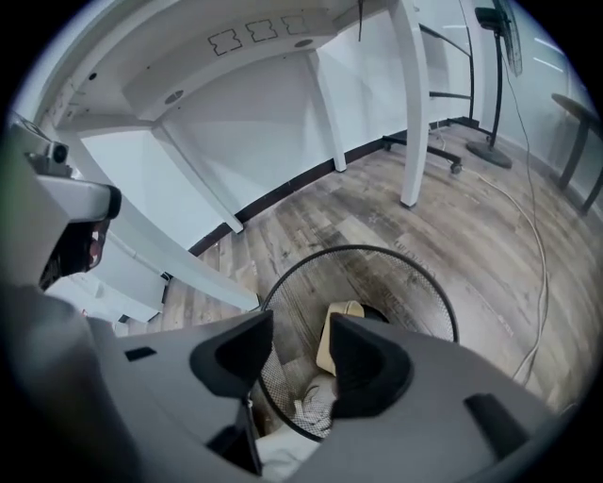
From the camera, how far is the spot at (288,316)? I'd say 43 centimetres.
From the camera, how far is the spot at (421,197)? I'd say 51 centimetres.
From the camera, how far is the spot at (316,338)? I'd say 37 centimetres.
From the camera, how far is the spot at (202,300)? I'd say 59 centimetres.
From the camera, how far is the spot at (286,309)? I'd say 45 centimetres.
